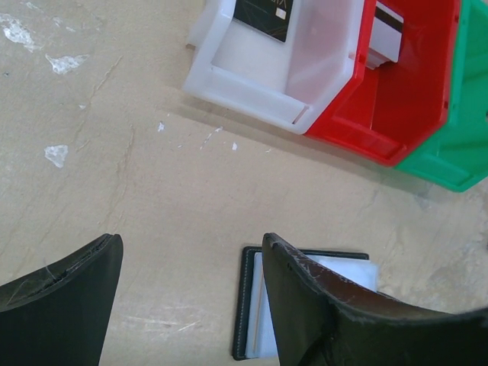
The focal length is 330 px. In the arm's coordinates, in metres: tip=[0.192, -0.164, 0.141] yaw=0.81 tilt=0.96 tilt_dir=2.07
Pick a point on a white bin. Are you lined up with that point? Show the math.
White bin: at (273, 79)
Where the gripper would land if lowered straight down: (132, 226)
Error right in the picture ≈ 0.131 m
Error up in the picture ≈ 0.140 m
Picture right, in the arm's axes = (cos(yaw), sin(yaw)) = (cos(0.81), sin(0.81)) = (0.689, 0.724)
Picture up, in the arm's axes = (-sin(yaw), cos(yaw)) = (-0.724, 0.689)
Move = error right * picture right + error up * picture up = 0.131 * (0.689, 0.724) + 0.140 * (-0.724, 0.689) = (-0.011, 0.191) m
Goal = tip + move = (0.192, -0.164) + (-0.011, 0.191) = (0.181, 0.027) m
Distance to move = sqrt((-0.011)^2 + 0.191^2) = 0.191 m
Lined up (within 0.02 m)? 0.191 >= 0.02, so no
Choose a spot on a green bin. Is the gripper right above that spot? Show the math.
Green bin: at (468, 149)
Where the gripper would land if lowered straight down: (132, 226)
Error right in the picture ≈ 0.383 m
Error up in the picture ≈ 0.087 m
Picture right, in the arm's axes = (cos(yaw), sin(yaw)) = (cos(0.81), sin(0.81)) = (0.689, 0.724)
Picture up, in the arm's axes = (-sin(yaw), cos(yaw)) = (-0.724, 0.689)
Move = error right * picture right + error up * picture up = 0.383 * (0.689, 0.724) + 0.087 * (-0.724, 0.689) = (0.201, 0.337) m
Goal = tip + move = (0.192, -0.164) + (0.201, 0.337) = (0.393, 0.173) m
Distance to move = sqrt(0.201^2 + 0.337^2) = 0.392 m
Lined up (within 0.02 m)? 0.392 >= 0.02, so no
